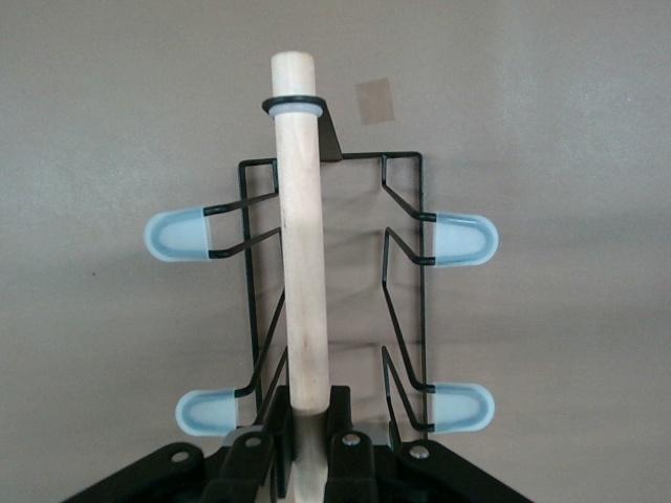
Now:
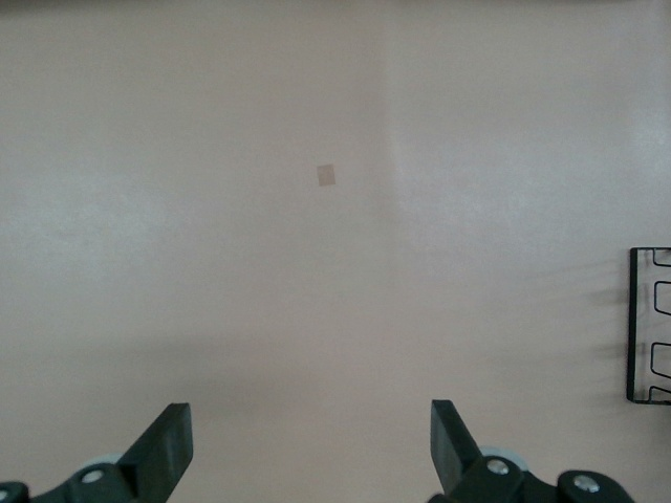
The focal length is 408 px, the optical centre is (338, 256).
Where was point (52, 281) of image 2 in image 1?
out of view
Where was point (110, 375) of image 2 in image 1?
[18, 477]
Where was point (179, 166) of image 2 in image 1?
[94, 97]
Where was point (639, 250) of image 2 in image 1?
out of view
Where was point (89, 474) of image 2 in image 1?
on the gripper
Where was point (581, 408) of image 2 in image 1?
out of view
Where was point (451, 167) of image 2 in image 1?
[651, 73]
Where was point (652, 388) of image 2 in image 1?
out of view
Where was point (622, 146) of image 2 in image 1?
out of view
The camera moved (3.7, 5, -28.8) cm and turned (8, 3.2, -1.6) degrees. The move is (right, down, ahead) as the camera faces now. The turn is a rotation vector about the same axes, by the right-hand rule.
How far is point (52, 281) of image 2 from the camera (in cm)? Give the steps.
Match in image 1: out of view, so can't triangulate
Depth ≈ 58.7 cm
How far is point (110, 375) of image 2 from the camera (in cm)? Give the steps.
Match in image 1: (18, 477)
Lens distortion: small
With the camera's turn undone = (18, 477) rotated by (-8, -3.2, 1.6) degrees = (-62, 560)
Disparity in y = 560 − 375 = 185 px
Pixels from centre = 560 − 256 = 304 px
Depth = (focal length × move down − pixels from centre × move ahead) ÷ disparity = (408 × 5 − 304 × (-28.8)) ÷ 185 = (2040 − (-8755.2)) ÷ 185 = 10795.2 ÷ 185 = 58.4 cm
